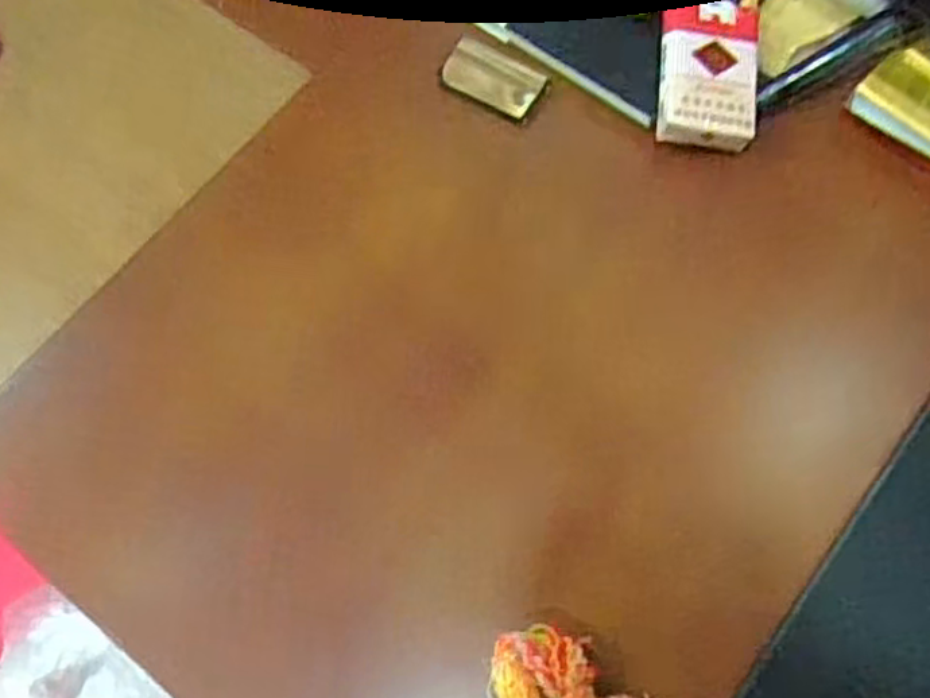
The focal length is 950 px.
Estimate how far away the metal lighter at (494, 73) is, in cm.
58.5
